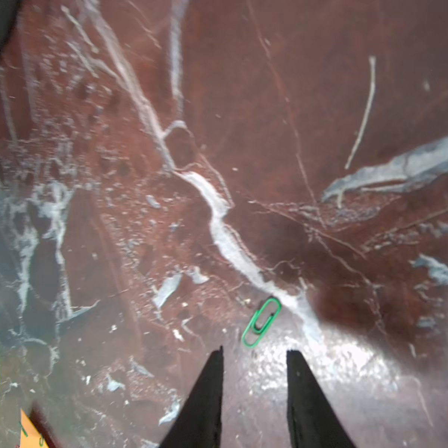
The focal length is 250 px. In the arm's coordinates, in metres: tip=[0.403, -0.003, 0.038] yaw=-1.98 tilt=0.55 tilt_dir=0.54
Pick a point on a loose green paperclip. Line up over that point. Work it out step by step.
Loose green paperclip: at (261, 323)
Going straight down, the gripper lands at: (280, 328)
Error right in the picture ≈ -0.009 m
Error up in the picture ≈ -0.001 m
Picture right, in the arm's axes = (cos(yaw), sin(yaw)) = (cos(-1.98), sin(-1.98)) = (-0.398, -0.917)
Picture up, in the arm's axes = (-sin(yaw), cos(yaw)) = (0.917, -0.398)
Move = error right × picture right + error up × picture up = -0.009 × (-0.398, -0.917) + (-0.001) × (0.917, -0.398) = (0.003, 0.009) m
New position = tip + move = (0.403, -0.003) + (0.003, 0.009) = (0.406, 0.006) m
Distance to move = √(0.003² + 0.009²) = 0.009 m
Lined up before moving (within 0.02 m)? 0.009 < 0.02, so yes
